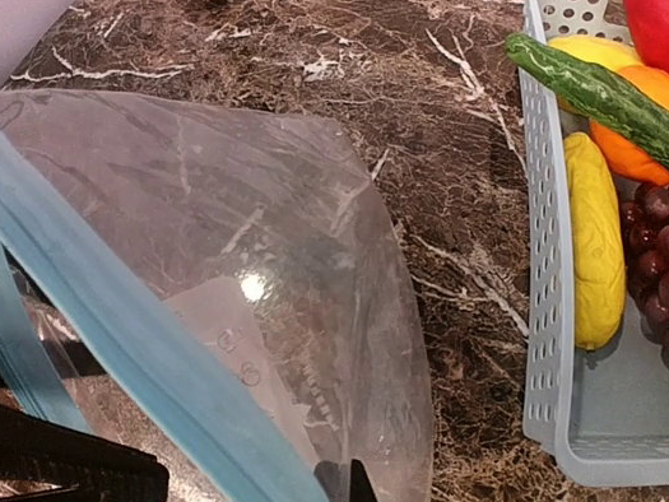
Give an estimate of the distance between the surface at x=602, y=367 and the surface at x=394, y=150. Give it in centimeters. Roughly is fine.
19 cm

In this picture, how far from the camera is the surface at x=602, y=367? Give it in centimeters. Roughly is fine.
21 cm

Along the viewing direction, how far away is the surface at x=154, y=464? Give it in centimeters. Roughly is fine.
9 cm

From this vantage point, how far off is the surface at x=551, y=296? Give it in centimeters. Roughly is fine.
18 cm

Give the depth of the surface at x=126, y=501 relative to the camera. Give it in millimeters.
86 mm

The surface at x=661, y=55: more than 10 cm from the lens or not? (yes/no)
Yes

